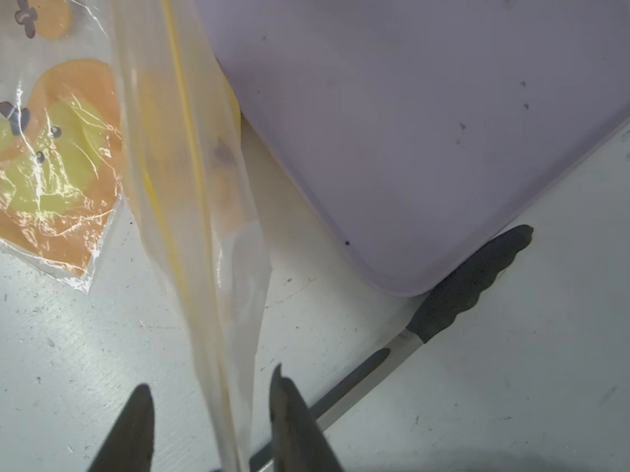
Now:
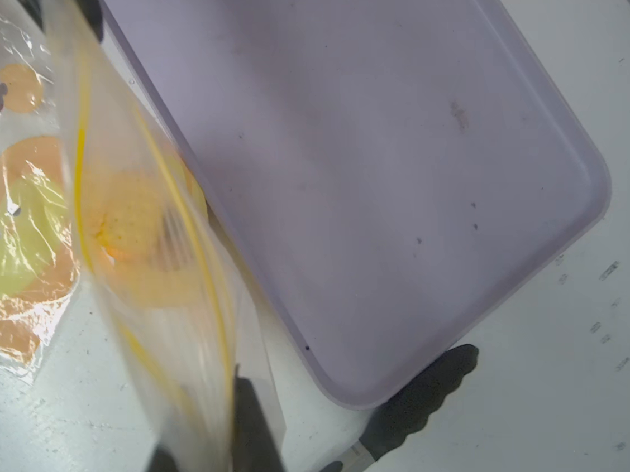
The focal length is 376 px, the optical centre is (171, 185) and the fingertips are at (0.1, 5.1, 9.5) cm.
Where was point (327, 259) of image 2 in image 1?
[361, 154]
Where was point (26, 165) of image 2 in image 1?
[63, 89]
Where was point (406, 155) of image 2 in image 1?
[444, 39]
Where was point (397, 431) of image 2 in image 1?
[447, 312]
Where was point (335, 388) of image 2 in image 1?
[379, 278]
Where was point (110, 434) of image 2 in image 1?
[159, 334]
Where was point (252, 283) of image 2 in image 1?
[286, 184]
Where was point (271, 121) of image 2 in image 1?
[295, 17]
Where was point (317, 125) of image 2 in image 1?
[344, 16]
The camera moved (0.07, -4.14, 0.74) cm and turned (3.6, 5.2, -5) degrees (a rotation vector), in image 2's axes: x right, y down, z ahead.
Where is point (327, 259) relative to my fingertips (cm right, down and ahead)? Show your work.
Same point in image 1: (361, 154)
Lens distortion: small, but non-square pixels can throw off triangulation
Estimated depth: about 26.5 cm
Right of the camera: about 10.9 cm
Down from the camera: about 4.8 cm
Offset = (right, down, depth) - fingertips = (10.9, 4.8, 26.5) - (0.1, 5.1, 9.5) = (10.8, -0.3, 17.0) cm
Is that point where the fingertips would close? no
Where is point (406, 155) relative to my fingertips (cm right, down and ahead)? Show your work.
Same point in image 1: (444, 39)
Lens distortion: small, but non-square pixels can throw off triangulation
Estimated depth: about 28.3 cm
Right of the camera: about 17.6 cm
Down from the camera: about -2.1 cm
Offset = (right, down, depth) - fingertips = (17.6, -2.1, 28.3) - (0.1, 5.1, 9.5) = (17.5, -7.2, 18.8) cm
Is that point where the fingertips would close? no
